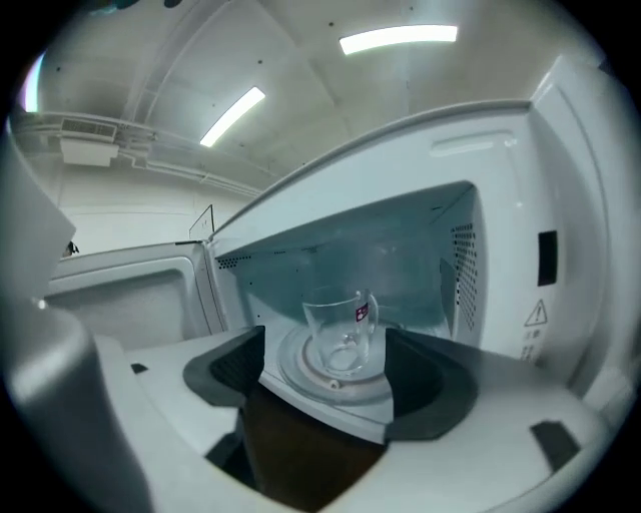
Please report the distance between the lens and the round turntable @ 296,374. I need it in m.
0.172 meters
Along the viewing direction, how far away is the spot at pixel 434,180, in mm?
51 millimeters
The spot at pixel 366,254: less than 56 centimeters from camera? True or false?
true
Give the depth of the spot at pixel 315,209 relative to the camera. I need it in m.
0.086 meters
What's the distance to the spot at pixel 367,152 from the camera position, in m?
0.064 meters
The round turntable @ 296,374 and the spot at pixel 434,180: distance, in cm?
23.9 centimeters
